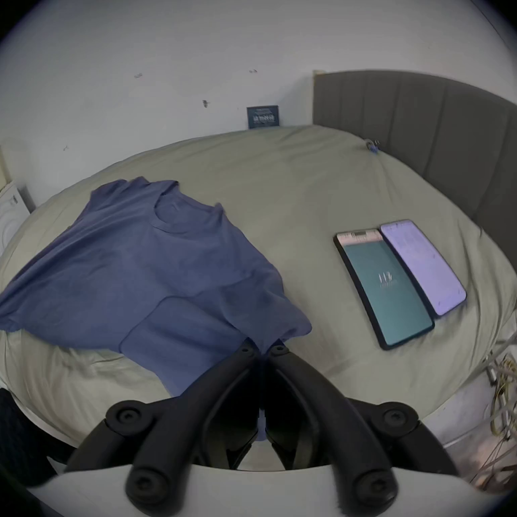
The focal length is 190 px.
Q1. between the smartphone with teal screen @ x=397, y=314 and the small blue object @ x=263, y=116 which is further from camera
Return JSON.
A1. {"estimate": "small blue object"}

